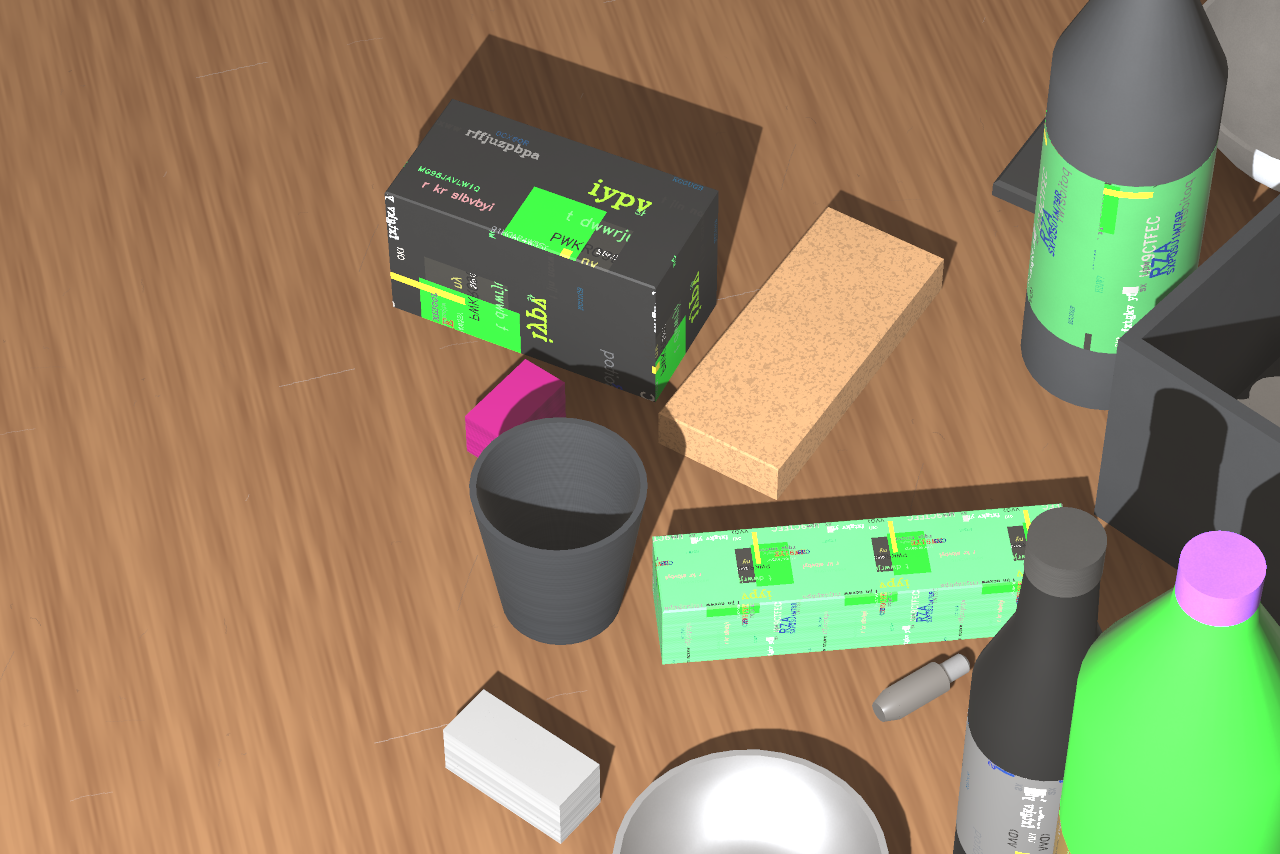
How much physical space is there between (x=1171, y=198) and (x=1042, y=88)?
251mm

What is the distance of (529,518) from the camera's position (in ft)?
5.68

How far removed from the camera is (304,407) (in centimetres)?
180.9

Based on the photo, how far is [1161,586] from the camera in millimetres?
1741

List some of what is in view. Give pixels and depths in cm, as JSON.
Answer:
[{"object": "plug", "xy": [919, 688], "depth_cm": 168.8}, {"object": "box", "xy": [553, 248], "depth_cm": 176.4}]

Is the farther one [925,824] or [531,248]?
[531,248]

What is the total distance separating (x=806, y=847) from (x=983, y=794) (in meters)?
0.11

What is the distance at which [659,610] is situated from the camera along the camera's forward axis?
1703 mm

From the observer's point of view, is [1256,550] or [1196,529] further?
[1196,529]

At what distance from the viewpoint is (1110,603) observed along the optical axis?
68.30 inches

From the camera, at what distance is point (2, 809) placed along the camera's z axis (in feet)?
5.46

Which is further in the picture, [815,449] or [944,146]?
[944,146]

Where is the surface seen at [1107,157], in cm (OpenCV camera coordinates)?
(20.1, -11.6, 168.2)

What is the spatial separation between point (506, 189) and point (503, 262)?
0.110 ft

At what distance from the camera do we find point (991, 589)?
1695mm

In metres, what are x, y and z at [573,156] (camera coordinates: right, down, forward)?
(-0.031, -0.125, 1.801)

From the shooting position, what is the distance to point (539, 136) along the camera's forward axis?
180.9cm

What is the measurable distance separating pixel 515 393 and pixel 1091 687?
44.6 centimetres
